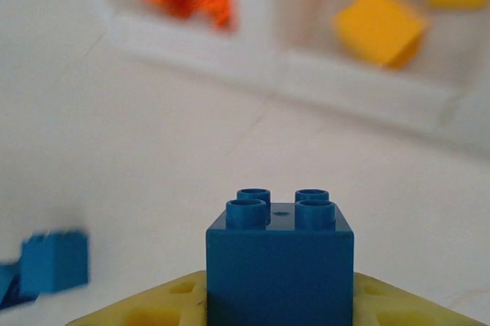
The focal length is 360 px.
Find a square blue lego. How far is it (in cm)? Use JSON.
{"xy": [54, 258], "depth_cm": 24.7}
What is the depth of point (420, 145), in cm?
21.2
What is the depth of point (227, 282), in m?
0.076
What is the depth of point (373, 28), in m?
0.192
